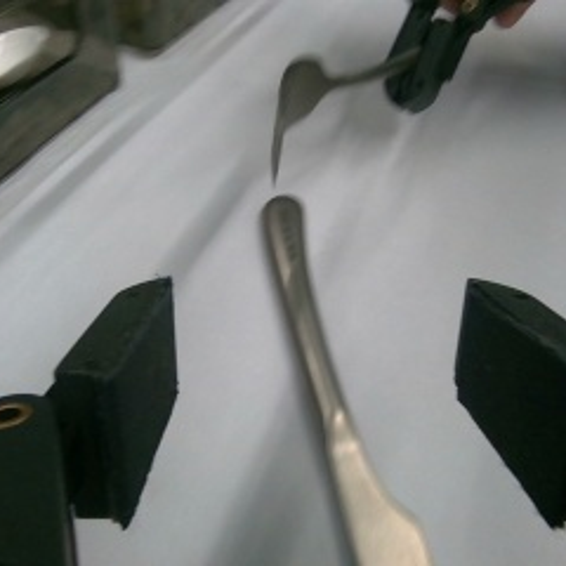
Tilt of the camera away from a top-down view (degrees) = 40
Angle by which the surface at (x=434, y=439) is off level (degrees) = 0
